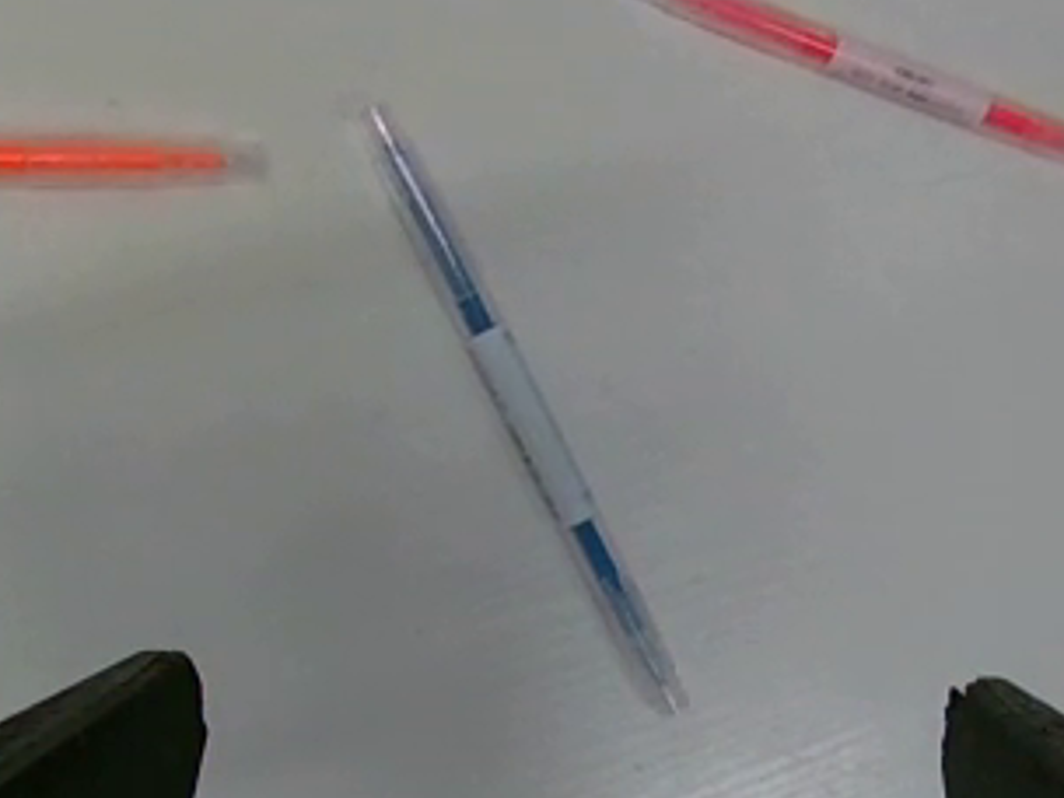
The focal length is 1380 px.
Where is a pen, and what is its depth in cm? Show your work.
Pixel: (505, 376)
Edge pixels: (371, 109), (676, 711)
Size in pixels = √((676 - 371)² + (711 - 109)²) = 675 px
Real size ≈ 15.4 cm
Distance = focal length · real size / size in pixels = 1380 · 15.4 / 675 = 31.5 cm
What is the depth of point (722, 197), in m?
0.331
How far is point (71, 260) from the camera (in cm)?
26.9
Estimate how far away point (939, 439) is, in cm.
36.3
